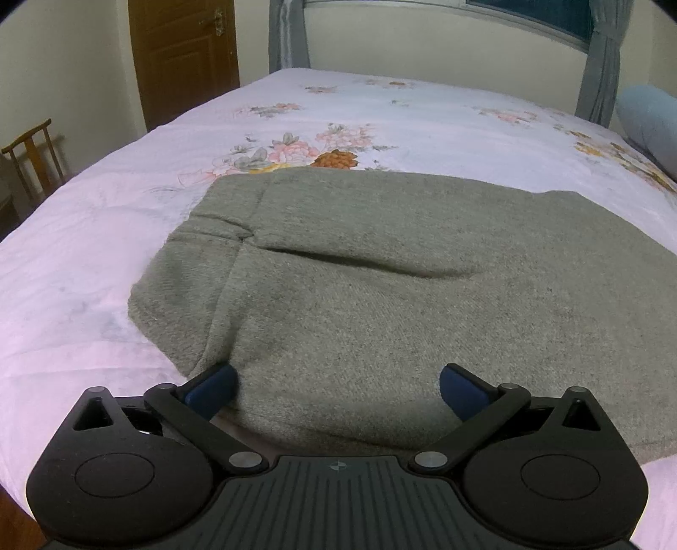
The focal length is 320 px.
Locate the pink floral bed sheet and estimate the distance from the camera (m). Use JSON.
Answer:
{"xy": [85, 254], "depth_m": 0.219}

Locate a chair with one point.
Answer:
[34,158]

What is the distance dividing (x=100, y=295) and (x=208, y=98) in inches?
76.75

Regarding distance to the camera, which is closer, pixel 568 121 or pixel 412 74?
pixel 568 121

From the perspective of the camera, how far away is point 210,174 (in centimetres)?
32.2

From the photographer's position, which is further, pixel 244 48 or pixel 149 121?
pixel 149 121

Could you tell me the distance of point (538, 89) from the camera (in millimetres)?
1189

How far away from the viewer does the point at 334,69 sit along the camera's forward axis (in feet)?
4.559

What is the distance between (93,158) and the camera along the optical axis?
56.53 inches

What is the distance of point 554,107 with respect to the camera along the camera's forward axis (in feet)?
4.013

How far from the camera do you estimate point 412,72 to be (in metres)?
1.328

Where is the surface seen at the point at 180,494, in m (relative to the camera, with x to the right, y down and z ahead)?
(-0.031, 0.040, 0.048)

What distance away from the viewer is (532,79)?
116.4 centimetres

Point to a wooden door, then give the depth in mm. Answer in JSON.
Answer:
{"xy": [182, 55], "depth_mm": 1364}

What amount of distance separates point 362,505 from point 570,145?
72.3 cm

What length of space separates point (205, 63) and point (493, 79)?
5.402 feet

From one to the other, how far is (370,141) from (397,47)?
1.387 m

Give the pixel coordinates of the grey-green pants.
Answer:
(381, 296)

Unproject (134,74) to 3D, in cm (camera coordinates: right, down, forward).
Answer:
(-139.9, -151.1, 144.2)

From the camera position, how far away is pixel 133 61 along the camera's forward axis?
1372 millimetres
